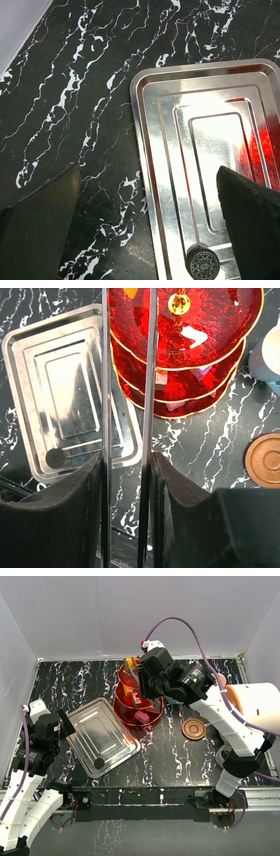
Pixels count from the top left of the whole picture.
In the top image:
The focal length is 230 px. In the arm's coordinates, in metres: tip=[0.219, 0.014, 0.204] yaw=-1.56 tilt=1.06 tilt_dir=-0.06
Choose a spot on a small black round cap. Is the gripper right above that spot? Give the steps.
Small black round cap: at (202, 262)
Where the gripper would land: (134, 178)
Offset right in the picture ≈ 0.096 m
Offset up in the picture ≈ -0.115 m
Picture right, in the arm's axes = (cos(yaw), sin(yaw)) = (cos(-1.56), sin(-1.56)) = (0.011, -1.000)
Picture up, in the arm's axes = (-sin(yaw), cos(yaw)) = (1.000, 0.011)
Move = offset right × picture right + offset up × picture up = 0.096 × (0.011, -1.000) + (-0.115) × (1.000, 0.011) = (-0.114, -0.097) m
Target = tip + move = (0.219, 0.014) + (-0.114, -0.097) = (0.105, -0.083) m
Distance to move = √((-0.114)² + (-0.097)²) = 0.150 m
Lined up (within 0.02 m)? 0.150 ≥ 0.02, so no
